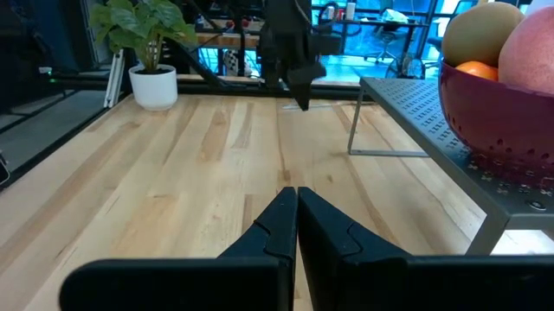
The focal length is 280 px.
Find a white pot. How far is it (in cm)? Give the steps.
Position in the image: (154, 86)
Edges: (132, 88), (176, 86)
Apparent size = √((176 - 132)² + (88 - 86)²) = 44 px
True size ≈ 8.9 cm
Distance = focal length × true size / apparent size = 280 × 8.9 / 44 = 56.6 cm
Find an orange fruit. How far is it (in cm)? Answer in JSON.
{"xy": [476, 68], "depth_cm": 19.0}
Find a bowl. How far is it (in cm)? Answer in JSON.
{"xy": [499, 115], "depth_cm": 16.9}
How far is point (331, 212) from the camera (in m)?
0.081
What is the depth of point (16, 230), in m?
0.311
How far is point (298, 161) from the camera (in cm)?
47.1
